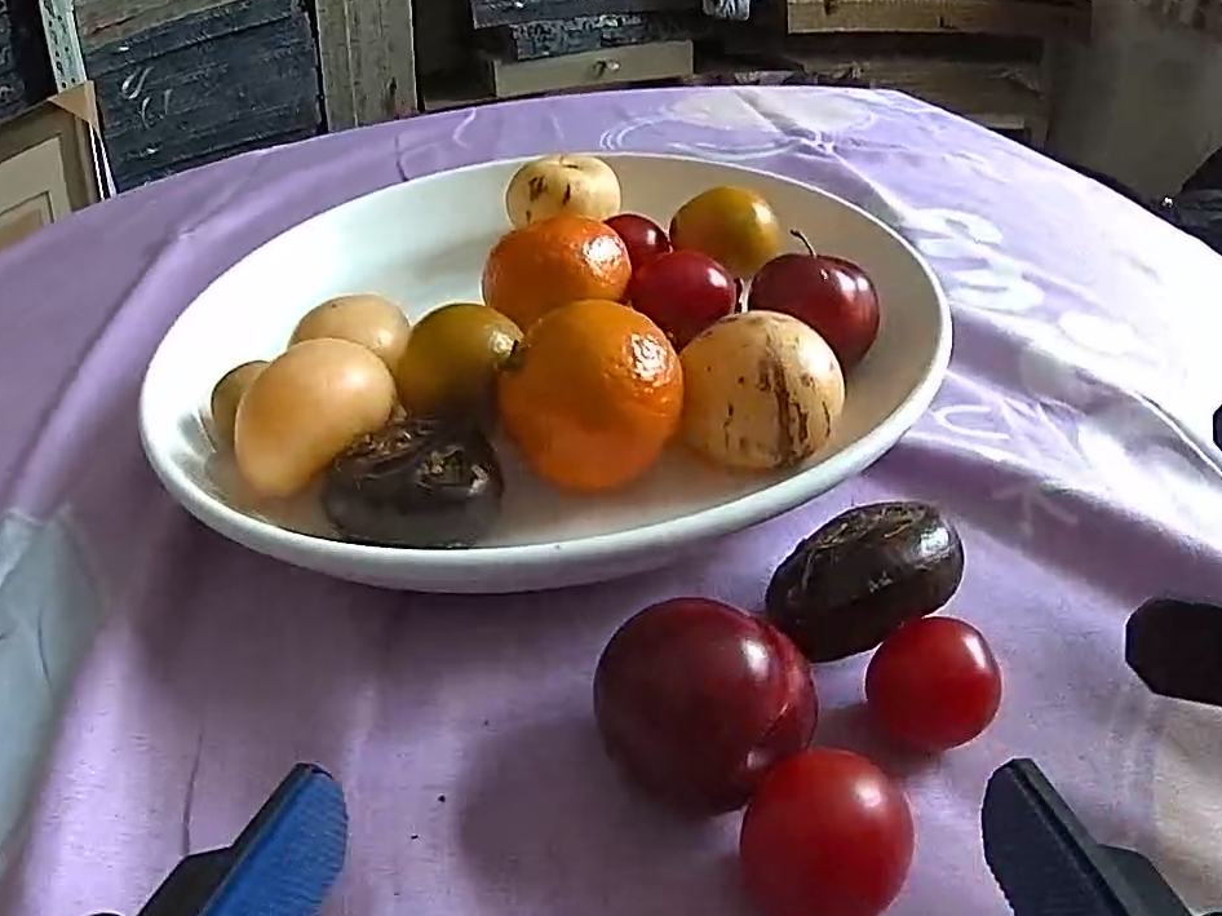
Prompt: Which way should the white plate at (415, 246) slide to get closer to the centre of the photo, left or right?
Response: Right.

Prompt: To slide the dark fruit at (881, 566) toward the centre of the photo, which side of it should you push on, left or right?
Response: Right.

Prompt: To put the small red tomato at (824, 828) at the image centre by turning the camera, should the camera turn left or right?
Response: Right.

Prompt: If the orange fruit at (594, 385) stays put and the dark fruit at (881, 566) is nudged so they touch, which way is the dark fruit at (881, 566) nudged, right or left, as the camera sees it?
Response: Left.

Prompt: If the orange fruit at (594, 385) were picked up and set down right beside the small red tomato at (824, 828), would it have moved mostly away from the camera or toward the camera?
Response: Toward the camera.

